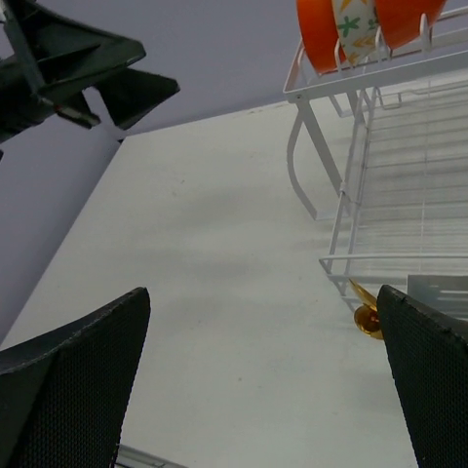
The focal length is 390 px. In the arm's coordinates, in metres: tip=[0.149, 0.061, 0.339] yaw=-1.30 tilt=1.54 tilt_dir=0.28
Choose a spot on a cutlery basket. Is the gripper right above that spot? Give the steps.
Cutlery basket: pixel (456, 299)
Spot straight below the gripper: (409, 437)
Gap right in the image ~ 0.080 m
Gap up in the image ~ 0.100 m
Image right, in the arm's axes = (cos(yaw), sin(yaw)) = (cos(-1.30), sin(-1.30)) = (0.267, -0.964)
Image up, in the arm's axes = (-sin(yaw), cos(yaw)) = (0.964, 0.267)
Move = gap right * image right + gap up * image up = 0.080 * (0.267, -0.964) + 0.100 * (0.964, 0.267) = (0.118, -0.050) m
New position = tip + move = (0.149, 0.061) + (0.118, -0.050) = (0.267, 0.011) m
Length of the move = sqrt(0.118**2 + (-0.050)**2) = 0.128 m
Lined up (within 0.02 m)? 0.128 >= 0.02, so no
